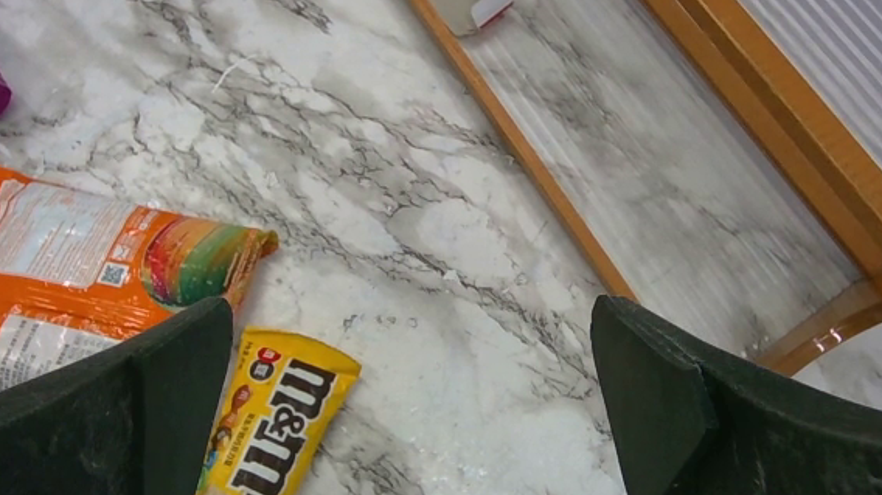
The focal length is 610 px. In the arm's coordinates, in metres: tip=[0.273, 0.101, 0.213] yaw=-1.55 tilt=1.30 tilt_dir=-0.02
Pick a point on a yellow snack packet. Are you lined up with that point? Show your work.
Yellow snack packet: pixel (289, 385)
Where the gripper would land if lowered straight down: (362, 412)
Offset right in the image ≈ -0.039 m
Offset up in the image ≈ 0.010 m
Image right, in the arm's axes = (cos(yaw), sin(yaw)) = (cos(-1.55), sin(-1.55)) = (0.021, -1.000)
Image up, in the arm's axes = (-sin(yaw), cos(yaw)) = (1.000, 0.021)
Move = offset right * image right + offset up * image up = -0.039 * (0.021, -1.000) + 0.010 * (1.000, 0.021) = (0.009, 0.039) m
Target = tip + move = (0.273, 0.101) + (0.009, 0.039) = (0.282, 0.140) m
Length of the move = sqrt(0.009^2 + 0.039^2) = 0.040 m
Lined up (within 0.02 m)? 0.040 >= 0.02, so no
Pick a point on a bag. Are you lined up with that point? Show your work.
Bag: pixel (55, 272)
Where the gripper would land if lowered straight down: (362, 412)
Offset right in the image ≈ -0.154 m
Offset up in the image ≈ 0.058 m
Image right, in the arm's axes = (cos(yaw), sin(yaw)) = (cos(-1.55), sin(-1.55)) = (0.021, -1.000)
Image up, in the arm's axes = (-sin(yaw), cos(yaw)) = (1.000, 0.021)
Move = offset right * image right + offset up * image up = -0.154 * (0.021, -1.000) + 0.058 * (1.000, 0.021) = (0.055, 0.155) m
Target = tip + move = (0.273, 0.101) + (0.055, 0.155) = (0.328, 0.256) m
Length of the move = sqrt(0.055^2 + 0.155^2) = 0.164 m
Lined up (within 0.02 m)? 0.164 >= 0.02, so no
